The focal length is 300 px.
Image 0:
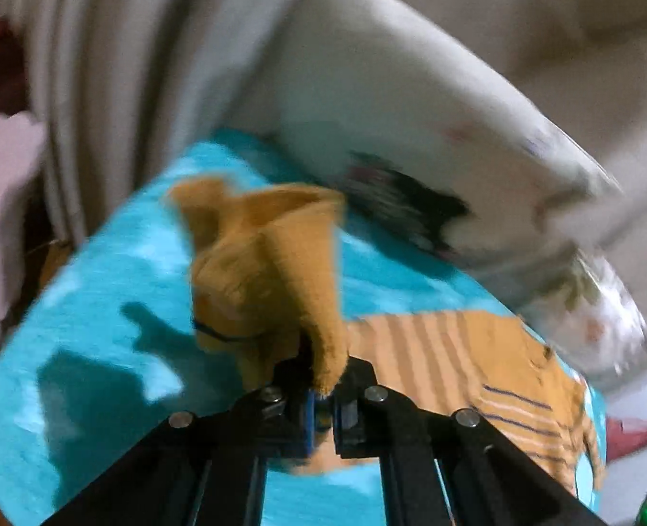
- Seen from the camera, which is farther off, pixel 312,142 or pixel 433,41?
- pixel 312,142
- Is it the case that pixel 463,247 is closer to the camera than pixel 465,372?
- no
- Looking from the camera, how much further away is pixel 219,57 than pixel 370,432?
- 165 mm
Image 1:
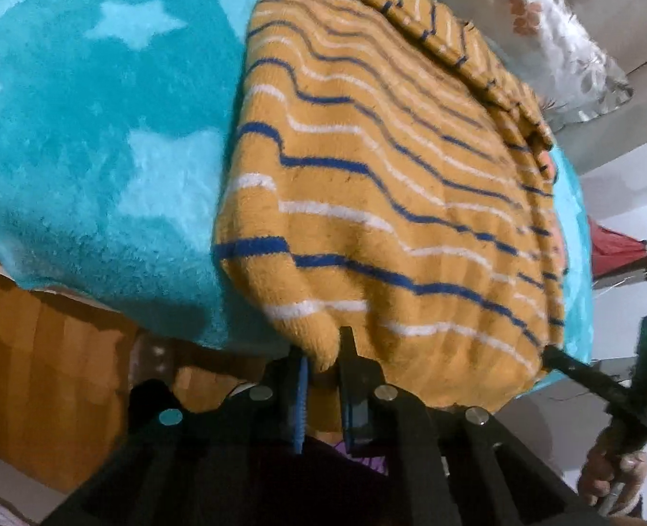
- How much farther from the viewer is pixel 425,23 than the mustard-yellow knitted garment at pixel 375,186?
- 81 mm
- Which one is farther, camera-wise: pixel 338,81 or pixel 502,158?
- pixel 502,158
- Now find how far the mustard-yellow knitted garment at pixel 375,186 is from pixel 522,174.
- 235 mm
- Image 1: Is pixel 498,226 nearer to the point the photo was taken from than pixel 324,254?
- no
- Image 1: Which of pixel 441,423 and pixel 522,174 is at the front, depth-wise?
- pixel 441,423
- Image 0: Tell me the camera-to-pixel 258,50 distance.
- 256 mm
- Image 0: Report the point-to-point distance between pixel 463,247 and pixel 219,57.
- 372 mm
